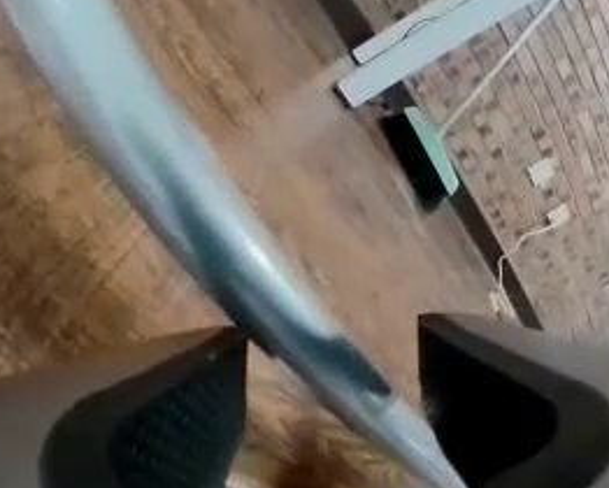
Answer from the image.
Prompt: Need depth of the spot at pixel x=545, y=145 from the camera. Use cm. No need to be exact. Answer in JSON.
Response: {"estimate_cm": 108}

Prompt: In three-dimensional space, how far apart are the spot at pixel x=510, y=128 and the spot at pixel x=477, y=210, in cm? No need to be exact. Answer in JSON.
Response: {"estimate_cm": 34}

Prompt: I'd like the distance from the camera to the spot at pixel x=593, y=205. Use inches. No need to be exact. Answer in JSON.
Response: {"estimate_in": 47}

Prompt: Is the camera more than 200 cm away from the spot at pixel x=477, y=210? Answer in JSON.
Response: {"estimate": false}

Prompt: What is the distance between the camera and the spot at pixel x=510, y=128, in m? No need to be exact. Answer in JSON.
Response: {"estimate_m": 1.06}

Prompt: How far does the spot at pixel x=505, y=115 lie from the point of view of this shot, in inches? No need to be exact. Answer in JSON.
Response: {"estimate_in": 41}

